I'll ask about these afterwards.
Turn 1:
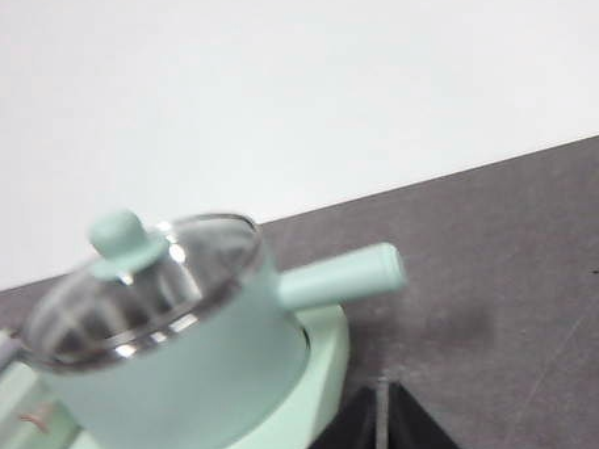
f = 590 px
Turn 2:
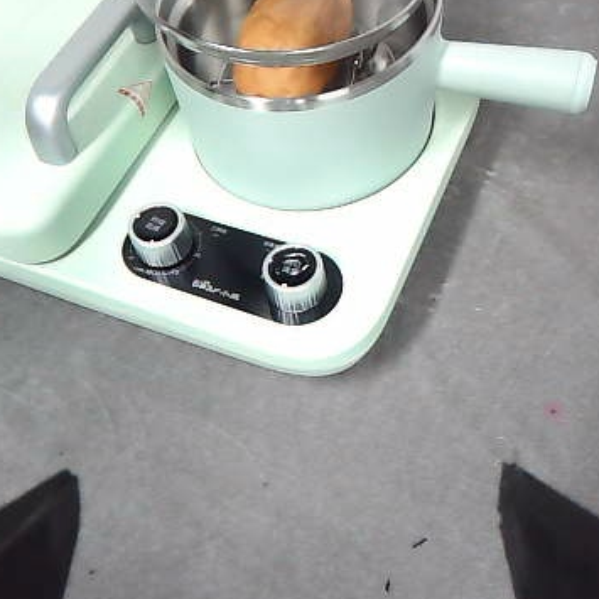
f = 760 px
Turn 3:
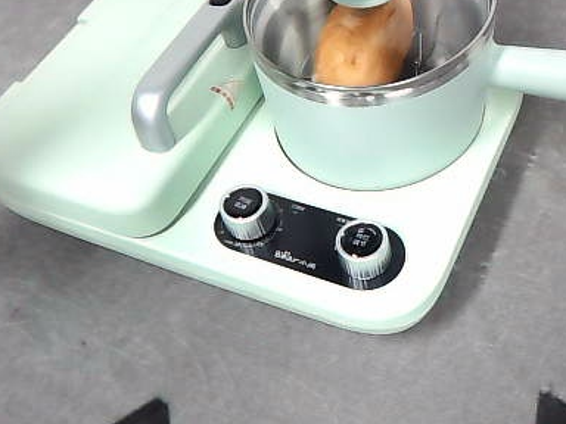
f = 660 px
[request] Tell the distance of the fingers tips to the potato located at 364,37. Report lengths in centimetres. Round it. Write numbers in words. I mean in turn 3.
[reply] Thirty-five centimetres.
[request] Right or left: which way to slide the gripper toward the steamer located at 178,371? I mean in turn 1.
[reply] Left.
